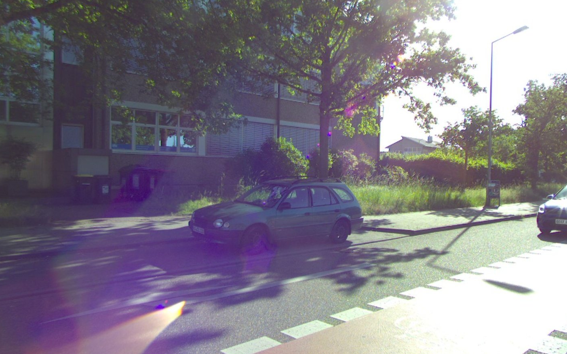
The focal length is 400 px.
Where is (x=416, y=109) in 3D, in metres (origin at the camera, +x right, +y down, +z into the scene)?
(6.27, -3.07, 18.99)

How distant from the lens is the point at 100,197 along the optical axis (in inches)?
581

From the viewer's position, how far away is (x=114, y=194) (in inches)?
678

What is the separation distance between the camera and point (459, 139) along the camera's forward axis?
23681 mm

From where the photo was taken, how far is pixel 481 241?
9.65 metres

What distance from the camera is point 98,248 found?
7.58m

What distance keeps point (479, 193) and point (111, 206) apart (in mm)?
18705

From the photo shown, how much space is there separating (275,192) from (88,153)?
885 cm

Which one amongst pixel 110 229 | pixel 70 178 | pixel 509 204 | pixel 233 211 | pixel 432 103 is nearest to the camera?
pixel 233 211

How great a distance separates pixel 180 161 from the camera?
21.1 meters

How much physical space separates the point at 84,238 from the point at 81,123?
480 inches

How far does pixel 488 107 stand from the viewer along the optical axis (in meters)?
24.3

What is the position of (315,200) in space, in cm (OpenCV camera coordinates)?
(79, 55, 984)

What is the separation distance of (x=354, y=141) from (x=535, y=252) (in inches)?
885

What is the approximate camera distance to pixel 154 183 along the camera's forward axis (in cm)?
1540

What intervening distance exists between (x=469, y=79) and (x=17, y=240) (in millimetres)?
16284

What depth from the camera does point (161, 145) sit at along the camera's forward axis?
25221 mm

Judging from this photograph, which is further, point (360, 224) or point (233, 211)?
point (360, 224)

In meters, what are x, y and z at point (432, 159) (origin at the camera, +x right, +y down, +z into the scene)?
(10.53, -1.19, 28.37)

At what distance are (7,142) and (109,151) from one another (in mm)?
3295

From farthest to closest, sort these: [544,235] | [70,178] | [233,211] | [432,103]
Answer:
[432,103]
[70,178]
[544,235]
[233,211]

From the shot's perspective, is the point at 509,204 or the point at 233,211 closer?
the point at 233,211

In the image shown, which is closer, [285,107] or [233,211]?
[233,211]
